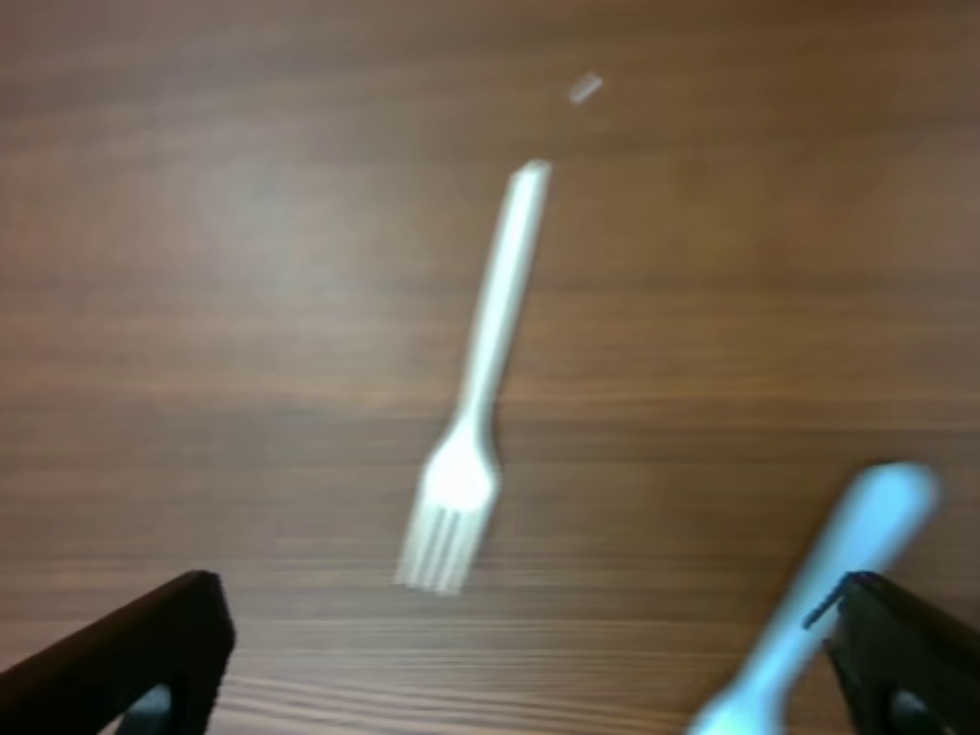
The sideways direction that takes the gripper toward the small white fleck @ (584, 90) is right.
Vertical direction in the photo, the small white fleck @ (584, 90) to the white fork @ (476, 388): down.
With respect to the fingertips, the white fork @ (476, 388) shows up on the left side of the frame.
